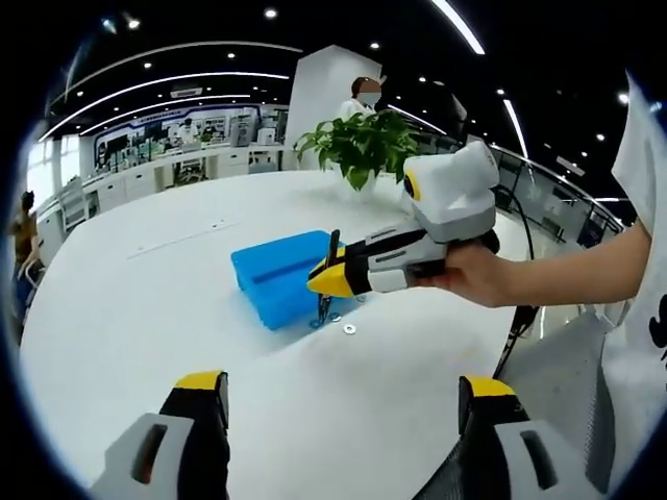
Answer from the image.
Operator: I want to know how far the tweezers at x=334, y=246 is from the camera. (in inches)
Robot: About 8.4 in from the camera.
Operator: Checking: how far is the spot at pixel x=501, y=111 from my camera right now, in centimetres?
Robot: About 271.0 cm.
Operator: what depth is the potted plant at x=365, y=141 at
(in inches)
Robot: Close to 20.7 in.
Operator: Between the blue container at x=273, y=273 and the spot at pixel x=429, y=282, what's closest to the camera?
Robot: The spot at pixel x=429, y=282 sits closer.
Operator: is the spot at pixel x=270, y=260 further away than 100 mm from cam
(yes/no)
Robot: Yes
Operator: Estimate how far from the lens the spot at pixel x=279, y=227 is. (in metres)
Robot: Roughly 0.482 m from the viewpoint.
